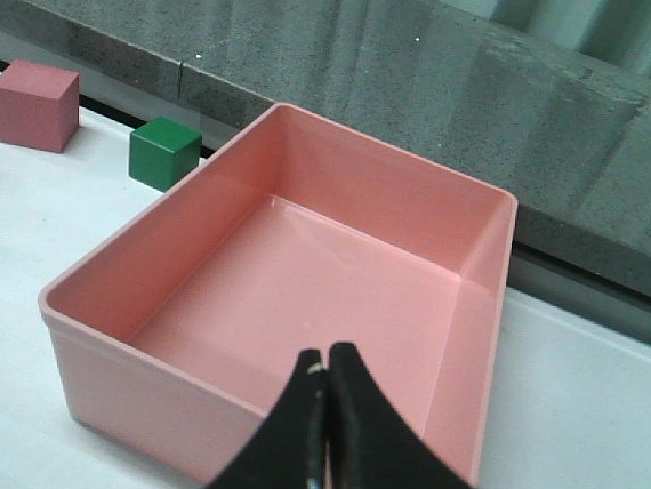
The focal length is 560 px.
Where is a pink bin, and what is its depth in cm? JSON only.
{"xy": [315, 237], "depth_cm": 53.5}
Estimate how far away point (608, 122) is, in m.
0.733
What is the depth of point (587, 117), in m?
0.734
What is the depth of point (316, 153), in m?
0.520
